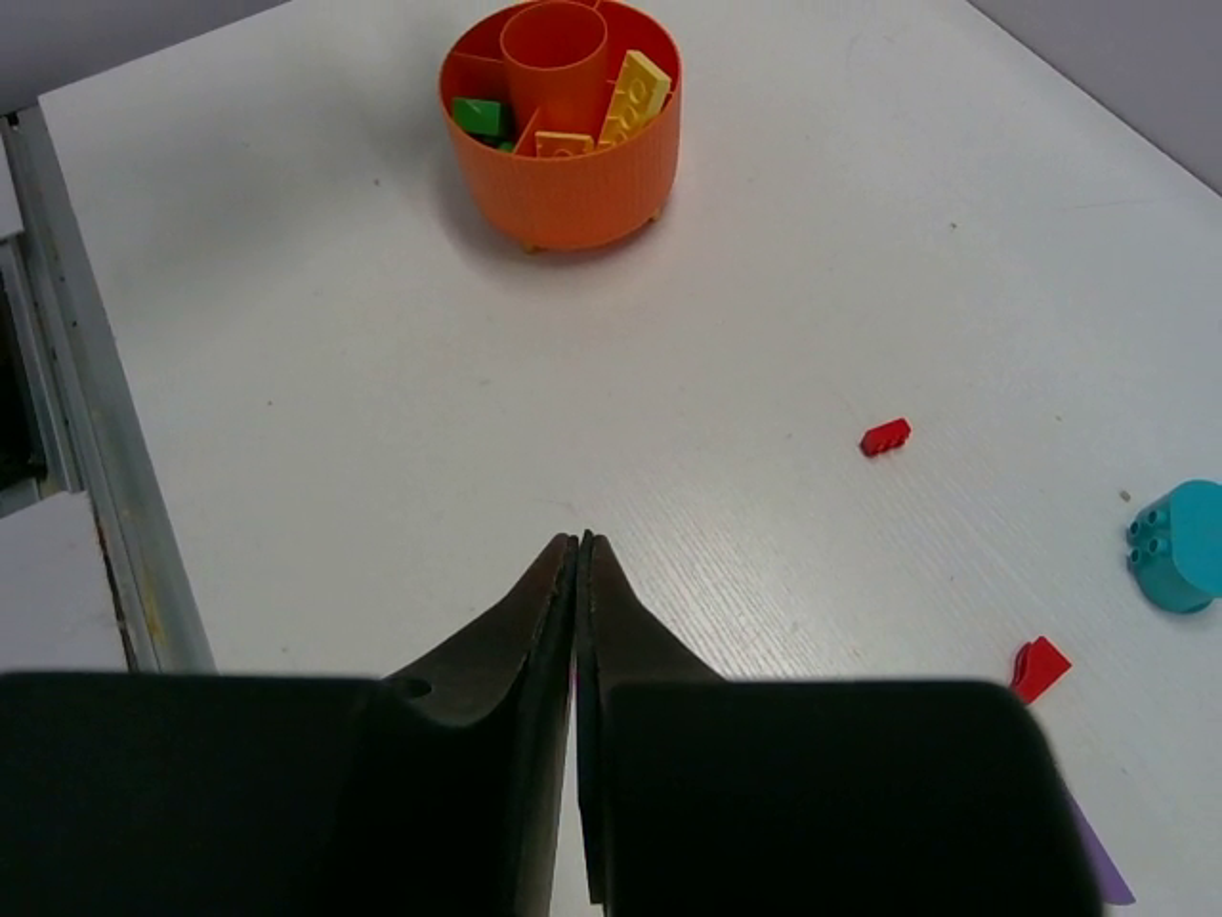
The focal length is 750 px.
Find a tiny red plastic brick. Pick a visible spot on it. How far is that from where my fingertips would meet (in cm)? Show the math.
Where the fingertips would meet: pixel (579, 553), depth ≈ 14.9 cm
Tiny red plastic brick: pixel (892, 434), depth ≈ 42.1 cm
Ahead = object depth - fingertip depth = 42.1 - 14.9 = 27.2 cm
Right of the fingertips ≈ 16.5 cm
Down from the fingertips ≈ -3.6 cm
Total distance = √(ahead² + right² + down²) = √(27.2² + 16.5² + (-3.6)²) = 32.0 cm
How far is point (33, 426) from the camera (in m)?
0.467
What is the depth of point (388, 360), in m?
0.479
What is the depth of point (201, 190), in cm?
55.5
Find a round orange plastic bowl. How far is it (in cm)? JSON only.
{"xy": [592, 199], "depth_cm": 44.6}
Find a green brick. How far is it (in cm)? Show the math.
Pixel: (482, 115)
Edge pixels: (453, 115), (508, 120)
Apparent size = √((508 - 453)² + (120 - 115)²) = 55 px
Physical size ≈ 3.5 cm
Distance from the camera = focal length × physical size / apparent size = 750 × 3.5 / 55 = 47.7 cm
